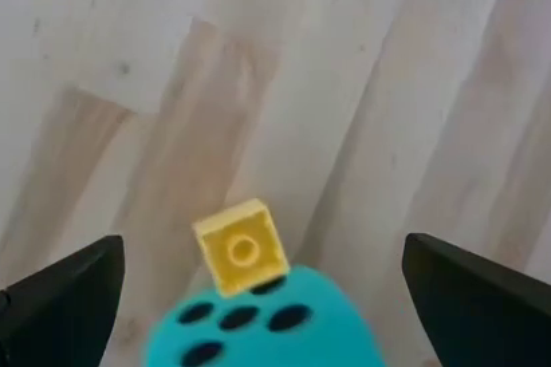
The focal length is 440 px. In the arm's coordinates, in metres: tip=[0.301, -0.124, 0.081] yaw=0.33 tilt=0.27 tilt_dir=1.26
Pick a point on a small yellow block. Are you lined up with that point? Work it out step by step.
Small yellow block: at (240, 248)
Where the gripper would land: (217, 190)
Error right in the picture: about 0.006 m
Error up in the picture: about -0.022 m
Picture right, in the arm's axes = (cos(yaw), sin(yaw)) = (cos(0.33), sin(0.33)) = (0.946, 0.324)
Picture up, in the arm's axes = (-sin(yaw), cos(yaw)) = (-0.324, 0.946)
Move = error right * picture right + error up * picture up = 0.006 * (0.946, 0.324) + (-0.022) * (-0.324, 0.946) = (0.013, -0.019) m
Goal = tip + move = (0.301, -0.124) + (0.013, -0.019) = (0.314, -0.143) m
Distance to move = sqrt(0.013^2 + (-0.019)^2) = 0.023 m
Lined up (within 0.02 m)? 0.023 >= 0.02, so no
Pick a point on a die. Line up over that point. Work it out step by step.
Die: at (256, 352)
Where the gripper would land: (217, 190)
Error right in the picture: about 0.004 m
Error up in the picture: about -0.045 m
Picture right, in the arm's axes = (cos(yaw), sin(yaw)) = (cos(0.33), sin(0.33)) = (0.946, 0.324)
Picture up, in the arm's axes = (-sin(yaw), cos(yaw)) = (-0.324, 0.946)
Move = error right * picture right + error up * picture up = 0.004 * (0.946, 0.324) + (-0.045) * (-0.324, 0.946) = (0.018, -0.041) m
Goal = tip + move = (0.301, -0.124) + (0.018, -0.041) = (0.319, -0.165) m
Distance to move = sqrt(0.018^2 + (-0.041)^2) = 0.045 m
Lined up before the move (within 0.02 m)? 0.045 >= 0.02, so no
